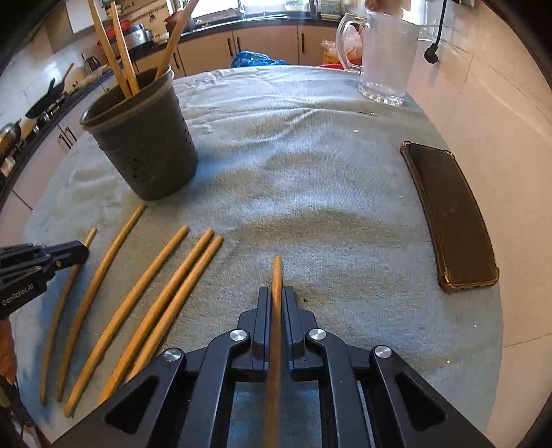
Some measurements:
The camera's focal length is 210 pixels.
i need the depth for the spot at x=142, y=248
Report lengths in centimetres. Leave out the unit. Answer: 15.1
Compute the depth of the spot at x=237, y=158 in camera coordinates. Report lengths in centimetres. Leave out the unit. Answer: 18.9
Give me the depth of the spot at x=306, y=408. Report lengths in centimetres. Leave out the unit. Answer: 9.4
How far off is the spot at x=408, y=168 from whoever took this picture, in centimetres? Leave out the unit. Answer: 17.4
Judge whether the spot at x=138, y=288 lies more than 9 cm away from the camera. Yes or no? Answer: yes
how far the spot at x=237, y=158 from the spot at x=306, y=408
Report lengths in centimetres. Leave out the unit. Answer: 20.7
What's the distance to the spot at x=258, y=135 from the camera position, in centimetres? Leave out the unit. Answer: 20.4
